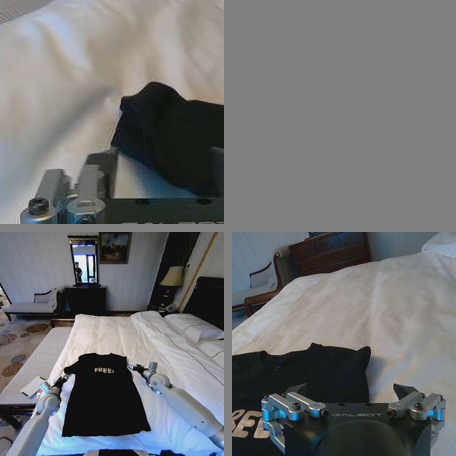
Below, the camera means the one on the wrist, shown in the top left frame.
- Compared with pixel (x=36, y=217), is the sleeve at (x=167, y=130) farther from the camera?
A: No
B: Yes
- B
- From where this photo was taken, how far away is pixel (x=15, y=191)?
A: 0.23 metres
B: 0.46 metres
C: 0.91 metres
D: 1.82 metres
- A
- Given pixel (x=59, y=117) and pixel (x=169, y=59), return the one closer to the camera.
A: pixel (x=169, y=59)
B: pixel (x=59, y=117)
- B
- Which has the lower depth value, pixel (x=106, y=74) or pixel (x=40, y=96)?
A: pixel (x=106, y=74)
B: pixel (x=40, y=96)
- B
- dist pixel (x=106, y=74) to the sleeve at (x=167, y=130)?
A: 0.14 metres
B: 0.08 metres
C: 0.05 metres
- B
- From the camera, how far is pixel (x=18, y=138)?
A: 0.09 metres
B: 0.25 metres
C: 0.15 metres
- B
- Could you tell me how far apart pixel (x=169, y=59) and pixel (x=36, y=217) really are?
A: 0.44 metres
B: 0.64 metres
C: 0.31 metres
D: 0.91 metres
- C
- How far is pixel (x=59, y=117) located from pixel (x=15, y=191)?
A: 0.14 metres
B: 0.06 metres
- B
